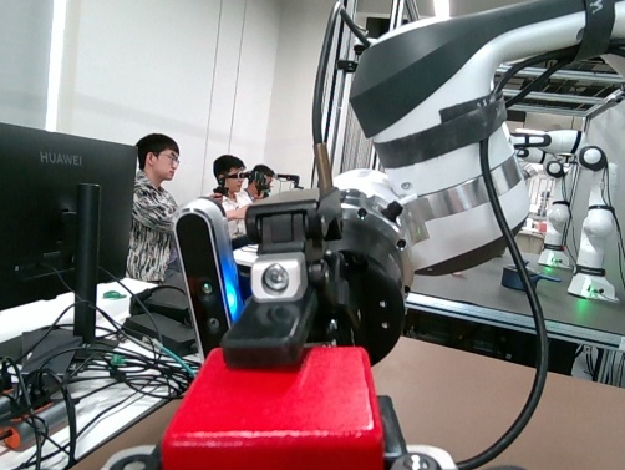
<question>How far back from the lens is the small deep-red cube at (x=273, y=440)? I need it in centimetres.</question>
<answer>10.5 cm</answer>
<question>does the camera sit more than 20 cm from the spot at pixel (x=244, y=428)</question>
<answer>No</answer>
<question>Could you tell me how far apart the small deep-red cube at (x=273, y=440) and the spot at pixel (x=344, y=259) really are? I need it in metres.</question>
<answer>0.163 m</answer>
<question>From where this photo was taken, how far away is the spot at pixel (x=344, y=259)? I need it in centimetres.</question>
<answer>26.2 cm</answer>
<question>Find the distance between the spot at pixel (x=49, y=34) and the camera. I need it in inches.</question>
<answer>106.2 in</answer>
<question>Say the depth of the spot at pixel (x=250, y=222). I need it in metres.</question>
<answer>0.177 m</answer>
